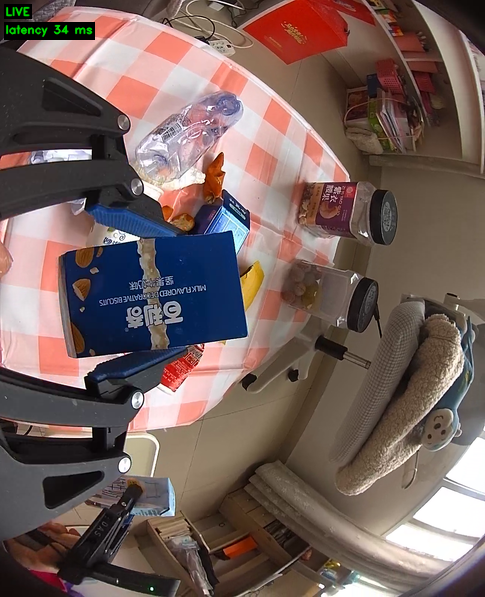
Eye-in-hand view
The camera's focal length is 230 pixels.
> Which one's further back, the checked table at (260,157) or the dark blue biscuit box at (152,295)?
checked table
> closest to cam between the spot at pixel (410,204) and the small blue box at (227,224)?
small blue box at (227,224)
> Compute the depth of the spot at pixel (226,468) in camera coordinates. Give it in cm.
100.3
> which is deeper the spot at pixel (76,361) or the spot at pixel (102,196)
spot at pixel (76,361)
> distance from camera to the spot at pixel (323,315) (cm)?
37.0
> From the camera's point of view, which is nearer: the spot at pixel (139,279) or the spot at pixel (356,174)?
spot at pixel (139,279)
